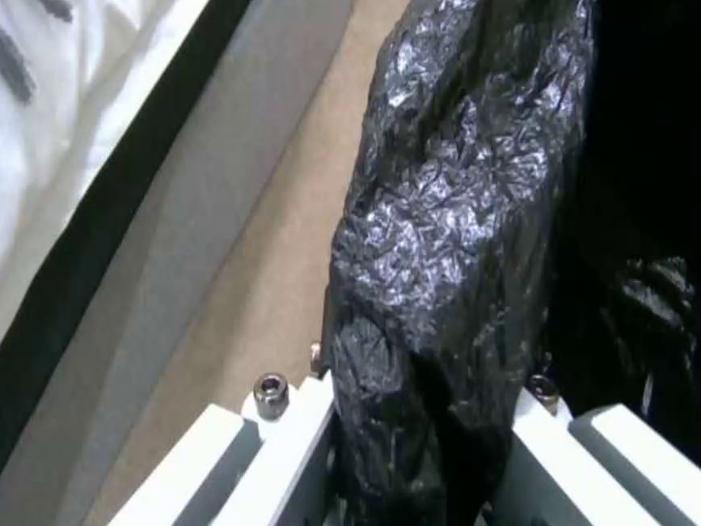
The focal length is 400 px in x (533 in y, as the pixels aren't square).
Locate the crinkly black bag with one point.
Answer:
[447,237]

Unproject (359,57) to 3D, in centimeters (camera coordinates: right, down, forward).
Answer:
(1.7, -29.9, 76.8)

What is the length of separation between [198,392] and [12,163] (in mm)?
332

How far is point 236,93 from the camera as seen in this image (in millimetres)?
569

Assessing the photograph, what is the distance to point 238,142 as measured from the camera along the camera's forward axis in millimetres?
592

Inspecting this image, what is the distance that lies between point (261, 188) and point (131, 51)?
0.315 metres

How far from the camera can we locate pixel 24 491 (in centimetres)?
42.0

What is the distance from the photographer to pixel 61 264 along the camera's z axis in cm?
35.9

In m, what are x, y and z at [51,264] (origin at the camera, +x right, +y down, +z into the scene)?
(-0.269, 0.001, 0.348)

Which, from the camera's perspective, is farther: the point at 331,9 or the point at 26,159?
the point at 331,9

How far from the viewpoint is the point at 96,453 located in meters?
0.492

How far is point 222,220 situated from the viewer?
0.600m

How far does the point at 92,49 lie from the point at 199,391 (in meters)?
0.347

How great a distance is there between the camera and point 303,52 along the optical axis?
695 millimetres

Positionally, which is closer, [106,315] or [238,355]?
[106,315]

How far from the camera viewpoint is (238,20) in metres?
0.555

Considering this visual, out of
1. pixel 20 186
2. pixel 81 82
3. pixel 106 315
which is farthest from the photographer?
pixel 106 315

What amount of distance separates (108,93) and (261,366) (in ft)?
0.994
